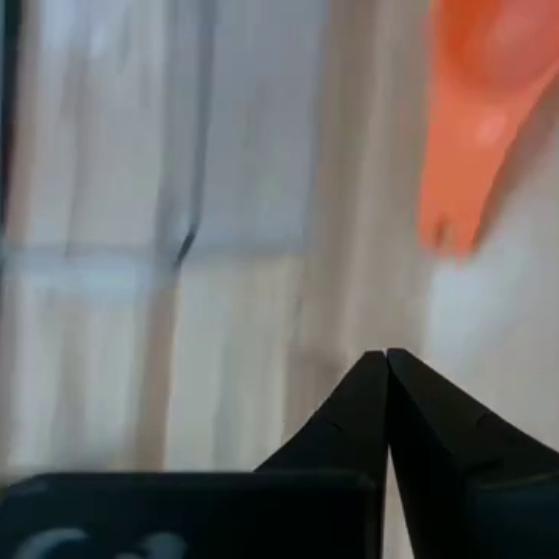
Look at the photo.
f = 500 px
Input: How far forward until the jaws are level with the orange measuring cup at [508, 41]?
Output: Roughly 15.7cm ahead of the tips.
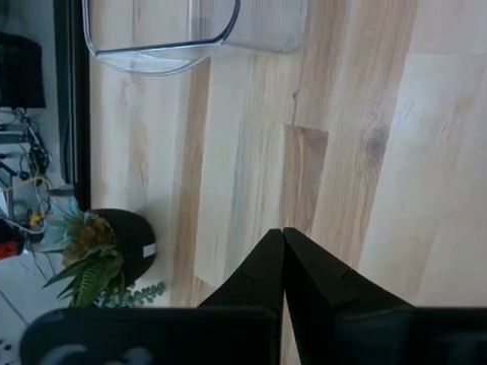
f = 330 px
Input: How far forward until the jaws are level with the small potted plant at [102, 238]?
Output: Roughly 20.7cm ahead of the tips.
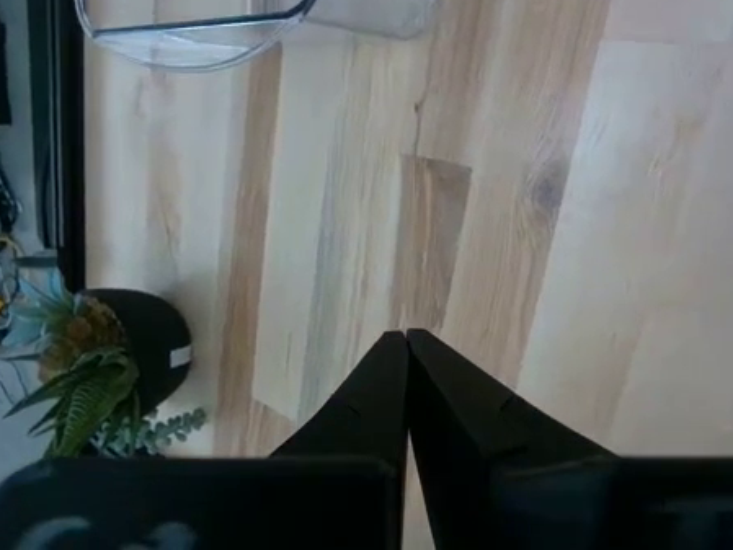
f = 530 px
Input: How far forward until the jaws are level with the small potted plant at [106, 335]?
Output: Roughly 20.8cm ahead of the tips.
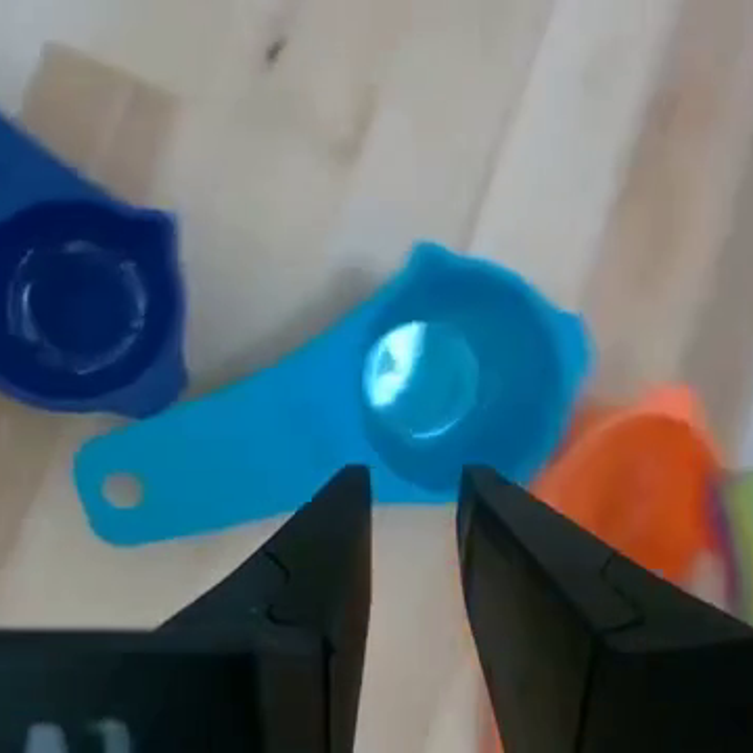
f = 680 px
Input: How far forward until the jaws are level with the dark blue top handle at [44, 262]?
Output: Roughly 7.9cm ahead of the tips.
